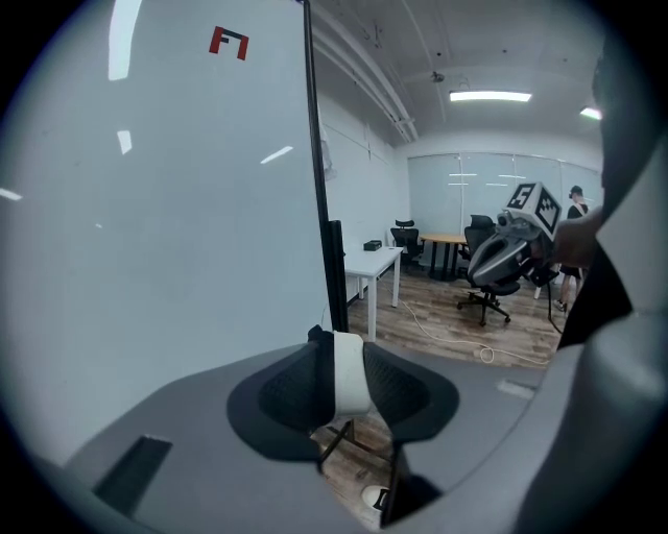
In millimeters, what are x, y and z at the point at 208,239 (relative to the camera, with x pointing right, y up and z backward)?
(-115, 25, -118)

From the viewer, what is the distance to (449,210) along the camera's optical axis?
108.53 inches

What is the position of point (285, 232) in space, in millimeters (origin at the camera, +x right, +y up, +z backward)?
(-63, 44, -188)

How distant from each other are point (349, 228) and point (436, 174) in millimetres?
2564

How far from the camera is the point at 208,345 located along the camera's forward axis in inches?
4.77

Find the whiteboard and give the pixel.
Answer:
[157,229]

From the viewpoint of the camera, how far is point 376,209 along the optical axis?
242.6 centimetres

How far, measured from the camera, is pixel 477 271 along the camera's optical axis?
0.199 meters

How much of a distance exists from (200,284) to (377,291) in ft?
8.004

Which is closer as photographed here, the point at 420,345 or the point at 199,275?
the point at 199,275

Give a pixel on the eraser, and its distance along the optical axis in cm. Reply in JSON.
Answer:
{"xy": [350, 374], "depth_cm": 9.0}

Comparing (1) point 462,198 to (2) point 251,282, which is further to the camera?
(1) point 462,198

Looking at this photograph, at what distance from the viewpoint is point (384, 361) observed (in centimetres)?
7.3

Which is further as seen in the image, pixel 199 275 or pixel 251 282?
pixel 251 282

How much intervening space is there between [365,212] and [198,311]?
7.516 ft

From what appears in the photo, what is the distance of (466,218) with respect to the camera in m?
2.599

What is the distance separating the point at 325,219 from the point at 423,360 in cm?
22.3

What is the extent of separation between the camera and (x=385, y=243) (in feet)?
9.370

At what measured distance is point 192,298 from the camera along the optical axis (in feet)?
0.361
